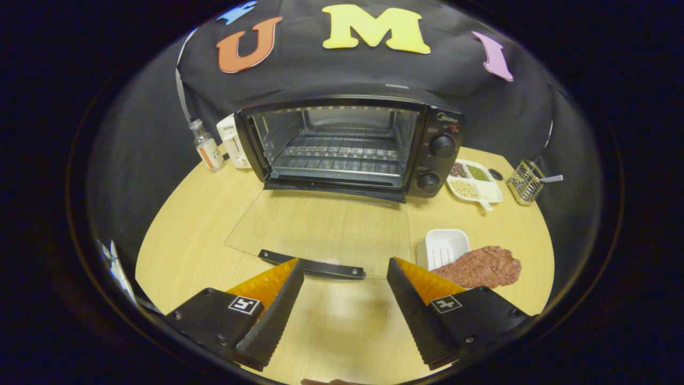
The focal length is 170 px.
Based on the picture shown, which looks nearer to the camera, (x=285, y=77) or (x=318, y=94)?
(x=318, y=94)

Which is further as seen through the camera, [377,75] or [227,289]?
[377,75]

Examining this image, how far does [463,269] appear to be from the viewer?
0.542ft

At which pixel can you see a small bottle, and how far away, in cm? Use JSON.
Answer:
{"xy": [207, 145], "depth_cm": 35.9}

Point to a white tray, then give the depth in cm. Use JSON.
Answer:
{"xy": [442, 247], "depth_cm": 21.8}

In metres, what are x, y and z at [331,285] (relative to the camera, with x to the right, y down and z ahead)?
(-0.021, 0.146, 0.209)

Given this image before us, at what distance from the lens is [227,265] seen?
0.222m

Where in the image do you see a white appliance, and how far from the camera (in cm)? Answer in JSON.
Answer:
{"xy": [233, 142], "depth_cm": 32.9}

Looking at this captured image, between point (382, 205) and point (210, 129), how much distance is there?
0.928 metres

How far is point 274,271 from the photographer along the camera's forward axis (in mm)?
113

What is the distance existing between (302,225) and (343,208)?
0.082m

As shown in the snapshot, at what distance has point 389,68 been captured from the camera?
39.5 centimetres

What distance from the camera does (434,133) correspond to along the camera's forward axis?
0.634 ft

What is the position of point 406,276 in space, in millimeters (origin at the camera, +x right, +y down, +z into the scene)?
(44, 69, 107)

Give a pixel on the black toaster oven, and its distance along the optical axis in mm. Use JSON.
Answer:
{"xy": [350, 144], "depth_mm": 392}

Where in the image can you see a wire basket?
(526, 182)

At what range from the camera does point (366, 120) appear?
41.6 cm

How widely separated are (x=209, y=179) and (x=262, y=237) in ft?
1.110

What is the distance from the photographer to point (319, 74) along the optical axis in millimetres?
436

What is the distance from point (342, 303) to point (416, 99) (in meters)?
0.324

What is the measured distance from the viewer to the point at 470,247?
0.230 metres

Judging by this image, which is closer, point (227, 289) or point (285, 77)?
point (227, 289)
